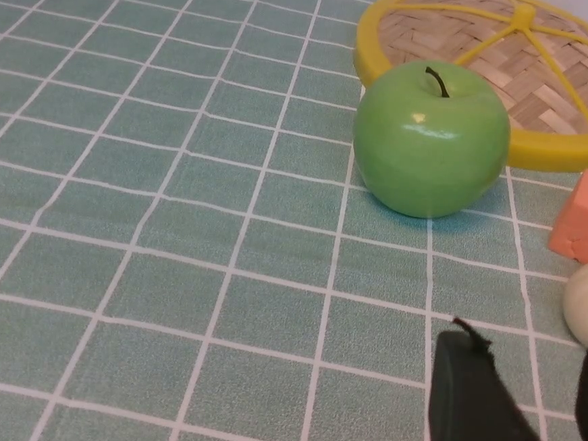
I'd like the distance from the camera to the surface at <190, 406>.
9.2 in
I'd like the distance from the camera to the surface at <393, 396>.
9.9 in
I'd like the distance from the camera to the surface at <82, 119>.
13.8 in
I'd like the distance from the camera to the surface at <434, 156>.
11.5 in
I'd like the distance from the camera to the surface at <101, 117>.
13.9 in
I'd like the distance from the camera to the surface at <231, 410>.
9.3 in
